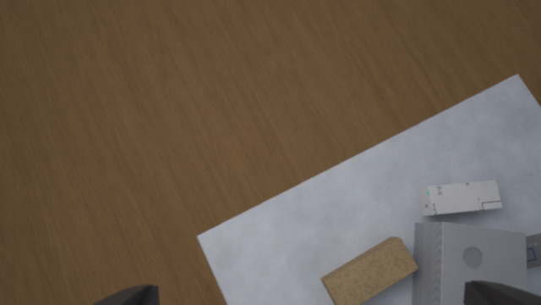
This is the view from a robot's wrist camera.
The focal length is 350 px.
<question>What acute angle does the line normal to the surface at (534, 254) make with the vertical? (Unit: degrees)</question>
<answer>0</answer>
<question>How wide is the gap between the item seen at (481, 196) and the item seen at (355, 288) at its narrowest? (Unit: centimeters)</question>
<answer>5.4</answer>
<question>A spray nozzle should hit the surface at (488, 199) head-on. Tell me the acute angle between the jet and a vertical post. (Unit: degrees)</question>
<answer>0</answer>
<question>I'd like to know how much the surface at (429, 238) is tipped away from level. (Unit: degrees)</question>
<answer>90</answer>
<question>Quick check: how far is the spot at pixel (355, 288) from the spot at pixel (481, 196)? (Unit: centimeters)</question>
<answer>20.4</answer>
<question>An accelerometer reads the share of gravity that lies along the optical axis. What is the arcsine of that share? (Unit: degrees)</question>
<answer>77</answer>
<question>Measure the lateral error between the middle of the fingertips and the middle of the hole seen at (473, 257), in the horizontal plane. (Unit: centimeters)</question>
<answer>22.3</answer>
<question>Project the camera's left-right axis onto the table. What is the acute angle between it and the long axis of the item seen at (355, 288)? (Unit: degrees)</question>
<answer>29</answer>
